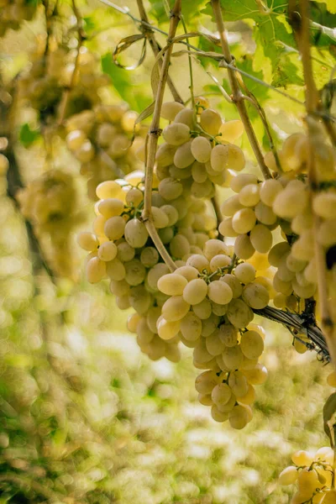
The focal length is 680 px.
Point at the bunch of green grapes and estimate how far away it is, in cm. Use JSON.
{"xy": [139, 252], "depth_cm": 64.6}
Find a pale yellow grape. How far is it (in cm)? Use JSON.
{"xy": [290, 202], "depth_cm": 45.6}
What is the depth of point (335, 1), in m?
0.600
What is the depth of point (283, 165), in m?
0.511
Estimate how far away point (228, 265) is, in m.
0.566
